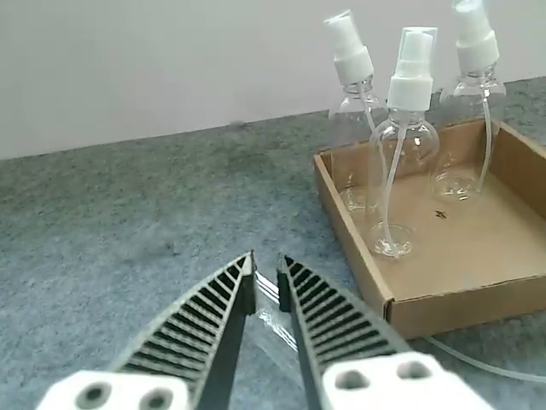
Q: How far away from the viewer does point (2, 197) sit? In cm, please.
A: roughly 40.1 cm
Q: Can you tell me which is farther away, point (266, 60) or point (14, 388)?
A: point (266, 60)
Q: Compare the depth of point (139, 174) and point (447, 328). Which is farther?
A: point (139, 174)
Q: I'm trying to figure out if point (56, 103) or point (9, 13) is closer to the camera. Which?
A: point (9, 13)
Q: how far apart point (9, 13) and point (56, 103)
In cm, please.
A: roughly 9.8 cm
